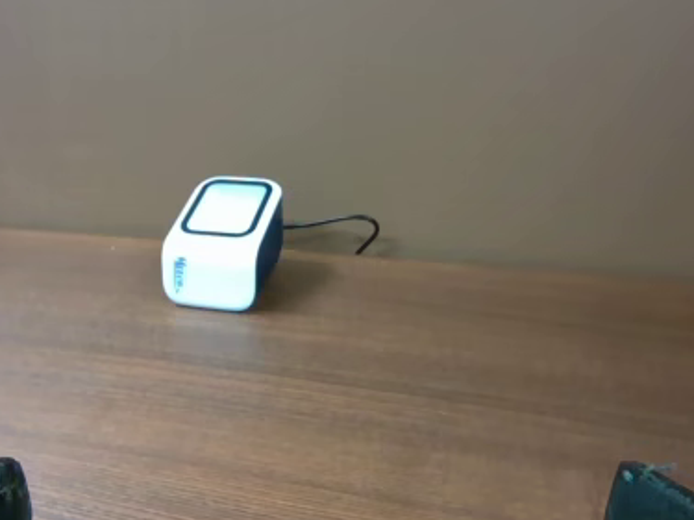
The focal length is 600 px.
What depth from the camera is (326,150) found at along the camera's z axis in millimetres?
620

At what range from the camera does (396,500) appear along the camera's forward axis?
33.6 centimetres

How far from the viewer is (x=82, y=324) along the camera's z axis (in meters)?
0.510

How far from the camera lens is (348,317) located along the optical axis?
1.713ft

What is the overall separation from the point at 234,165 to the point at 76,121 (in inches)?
7.43

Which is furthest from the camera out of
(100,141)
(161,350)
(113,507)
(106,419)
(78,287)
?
(100,141)

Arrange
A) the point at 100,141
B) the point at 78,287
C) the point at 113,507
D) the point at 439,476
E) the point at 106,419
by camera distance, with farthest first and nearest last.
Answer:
the point at 100,141, the point at 78,287, the point at 106,419, the point at 439,476, the point at 113,507

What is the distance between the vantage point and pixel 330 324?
0.512 metres

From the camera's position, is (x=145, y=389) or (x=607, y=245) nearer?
(x=145, y=389)

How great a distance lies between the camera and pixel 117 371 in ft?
1.465

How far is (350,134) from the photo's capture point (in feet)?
1.996

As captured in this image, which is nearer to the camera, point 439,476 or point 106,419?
point 439,476

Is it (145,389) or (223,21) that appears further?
(223,21)

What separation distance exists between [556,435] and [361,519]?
0.469ft

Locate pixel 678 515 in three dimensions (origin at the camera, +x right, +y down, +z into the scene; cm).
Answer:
(4.3, 3.3, 7.8)

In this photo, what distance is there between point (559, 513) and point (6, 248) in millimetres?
621

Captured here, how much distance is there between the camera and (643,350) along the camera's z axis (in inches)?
18.72

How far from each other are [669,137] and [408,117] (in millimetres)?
236

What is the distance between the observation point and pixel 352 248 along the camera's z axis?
0.658m

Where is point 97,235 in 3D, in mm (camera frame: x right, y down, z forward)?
(-296, -28, 695)

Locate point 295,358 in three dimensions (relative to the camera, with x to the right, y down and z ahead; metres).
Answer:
(-0.041, 0.076, 0.464)

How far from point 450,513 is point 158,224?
0.492m

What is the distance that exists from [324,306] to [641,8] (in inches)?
14.58
